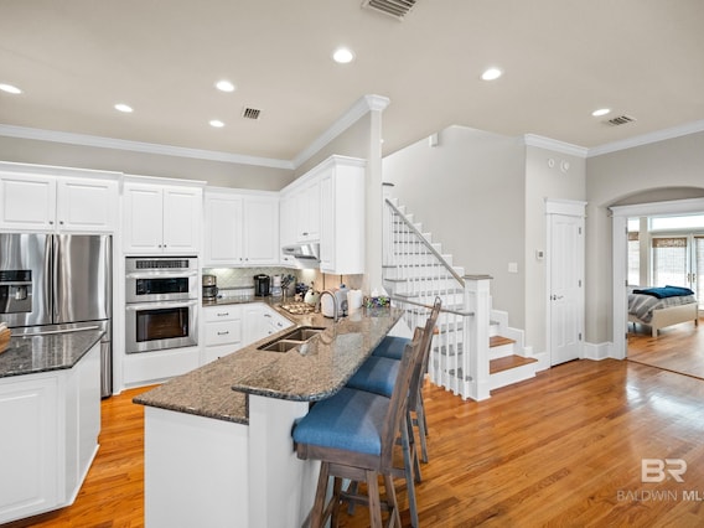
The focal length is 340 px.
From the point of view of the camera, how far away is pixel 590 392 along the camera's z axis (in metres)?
3.90

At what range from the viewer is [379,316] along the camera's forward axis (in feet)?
9.72

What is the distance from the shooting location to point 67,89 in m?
3.08

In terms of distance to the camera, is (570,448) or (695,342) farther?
(695,342)

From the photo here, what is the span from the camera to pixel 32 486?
1925 millimetres

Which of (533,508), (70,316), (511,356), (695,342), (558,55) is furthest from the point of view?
(695,342)

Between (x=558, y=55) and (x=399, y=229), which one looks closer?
(x=558, y=55)

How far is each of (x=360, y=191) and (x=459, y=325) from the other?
6.72ft

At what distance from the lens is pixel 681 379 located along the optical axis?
429 cm

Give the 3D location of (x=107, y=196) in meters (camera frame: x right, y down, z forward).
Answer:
(-2.76, -0.76, 3.81)

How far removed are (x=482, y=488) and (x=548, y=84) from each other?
3.36 meters

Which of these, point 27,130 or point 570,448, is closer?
point 570,448

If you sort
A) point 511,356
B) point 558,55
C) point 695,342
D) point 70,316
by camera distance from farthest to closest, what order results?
point 695,342 → point 511,356 → point 70,316 → point 558,55

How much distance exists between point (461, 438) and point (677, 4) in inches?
131

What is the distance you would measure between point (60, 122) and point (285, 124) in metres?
2.53

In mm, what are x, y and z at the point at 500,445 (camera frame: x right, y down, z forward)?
(1205, 1478, 2777)

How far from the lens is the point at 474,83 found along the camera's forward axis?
304cm

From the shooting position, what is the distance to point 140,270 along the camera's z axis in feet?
13.1

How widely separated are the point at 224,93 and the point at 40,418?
9.42 ft

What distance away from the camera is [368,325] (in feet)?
8.45

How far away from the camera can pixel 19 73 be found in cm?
280

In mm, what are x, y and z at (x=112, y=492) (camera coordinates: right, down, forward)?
(-1580, 1505, 2227)

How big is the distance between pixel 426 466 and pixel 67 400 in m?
2.38
